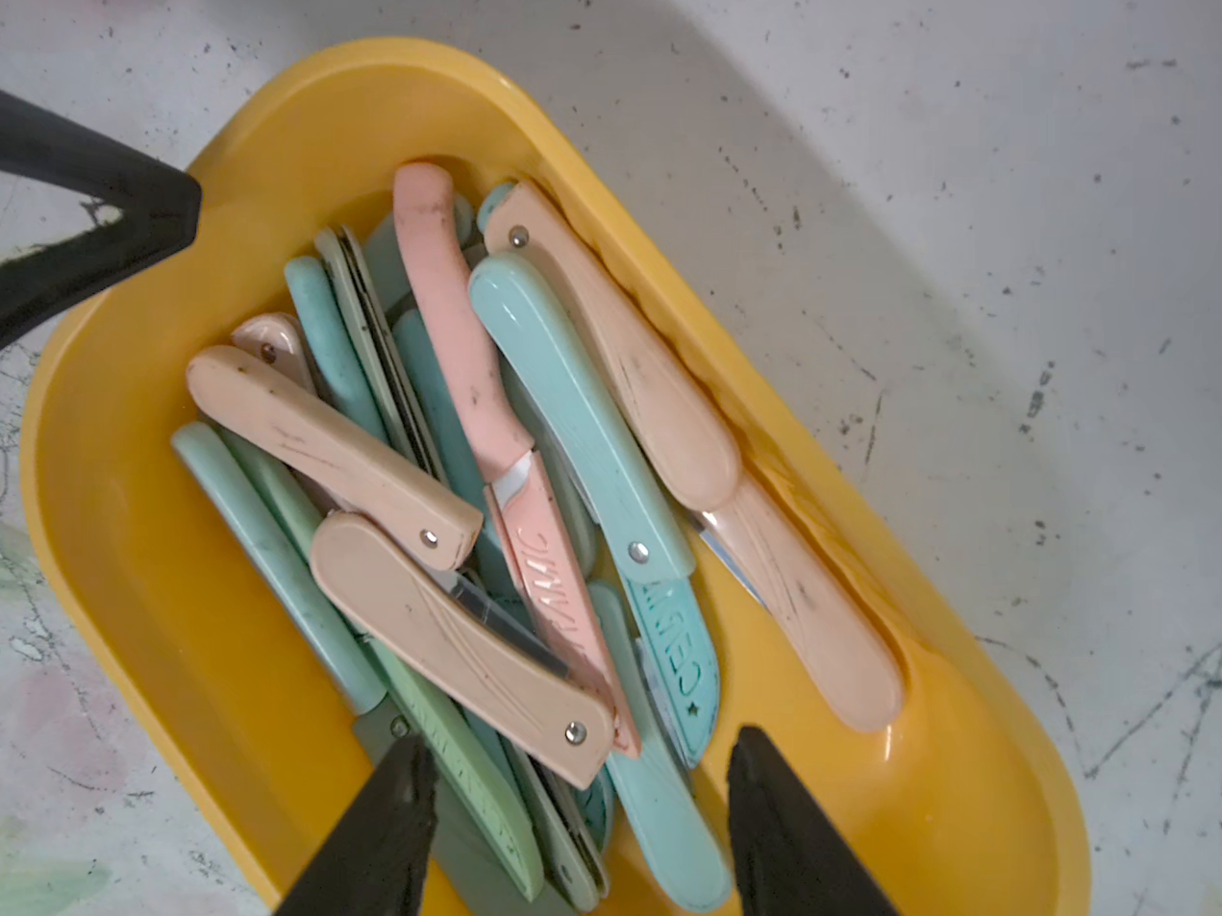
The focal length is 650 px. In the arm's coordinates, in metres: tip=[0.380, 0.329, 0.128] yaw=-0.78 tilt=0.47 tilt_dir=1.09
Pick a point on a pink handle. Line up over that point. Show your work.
Pink handle: at (421, 185)
Spot straight below the gripper: (621, 583)
Offset right in the image: about -0.056 m
Offset up in the image: about 0.106 m
Image right, in the arm's axes = (cos(yaw), sin(yaw)) = (cos(-0.78), sin(-0.78)) = (0.711, -0.703)
Image up, in the arm's axes = (-sin(yaw), cos(yaw)) = (0.703, 0.711)
Move = offset right * image right + offset up * image up = -0.056 * (0.711, -0.703) + 0.106 * (0.703, 0.711) = (0.035, 0.115) m
New position = tip + move = (0.380, 0.329) + (0.035, 0.115) = (0.415, 0.444) m
Length of the move = sqrt(0.035^2 + 0.115^2) = 0.120 m
Already lined up (within 0.02 m)? 0.120 >= 0.02, so no
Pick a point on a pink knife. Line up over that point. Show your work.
Pink knife: at (543, 565)
Spot straight below the gripper: (621, 583)
Offset right in the image: about -0.022 m
Offset up in the image: about 0.006 m
Image right, in the arm's axes = (cos(yaw), sin(yaw)) = (cos(-0.78), sin(-0.78)) = (0.711, -0.703)
Image up, in the arm's axes = (-sin(yaw), cos(yaw)) = (0.703, 0.711)
Move = offset right * image right + offset up * image up = -0.022 * (0.711, -0.703) + 0.006 * (0.703, 0.711) = (-0.011, 0.020) m
New position = tip + move = (0.380, 0.329) + (-0.011, 0.020) = (0.369, 0.349) m
Length of the move = sqrt((-0.011)^2 + 0.020^2) = 0.023 m
Already lined up (within 0.02 m)? 0.023 >= 0.02, so no
